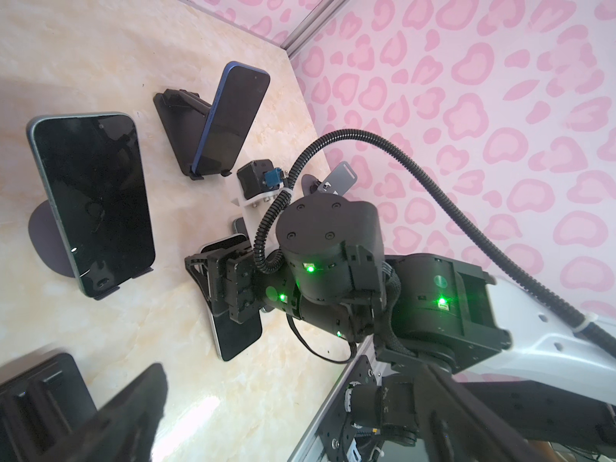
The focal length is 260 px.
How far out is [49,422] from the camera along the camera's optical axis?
16.7 centimetres

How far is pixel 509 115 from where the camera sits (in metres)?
0.55

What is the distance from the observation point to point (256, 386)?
0.35 m

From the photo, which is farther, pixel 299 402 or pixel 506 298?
pixel 299 402

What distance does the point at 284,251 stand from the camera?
0.564 feet

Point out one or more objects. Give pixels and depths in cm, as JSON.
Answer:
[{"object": "blue phone", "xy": [231, 121], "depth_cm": 32.2}, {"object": "teal phone", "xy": [90, 200], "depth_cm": 19.5}]

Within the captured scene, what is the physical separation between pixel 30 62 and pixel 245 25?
0.47m

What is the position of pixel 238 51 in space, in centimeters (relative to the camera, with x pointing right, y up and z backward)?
(-14.7, 35.0, -52.9)

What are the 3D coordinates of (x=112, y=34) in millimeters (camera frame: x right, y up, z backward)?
(-262, 246, -327)

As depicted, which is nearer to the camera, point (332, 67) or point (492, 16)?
point (492, 16)

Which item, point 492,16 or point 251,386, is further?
point 492,16

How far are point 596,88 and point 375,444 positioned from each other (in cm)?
71.5

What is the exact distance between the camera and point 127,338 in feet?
0.83

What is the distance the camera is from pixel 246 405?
0.34m

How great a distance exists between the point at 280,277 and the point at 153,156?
0.775ft

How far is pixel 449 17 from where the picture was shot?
554mm

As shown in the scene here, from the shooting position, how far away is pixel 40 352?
203 mm

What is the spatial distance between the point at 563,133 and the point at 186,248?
69.1cm
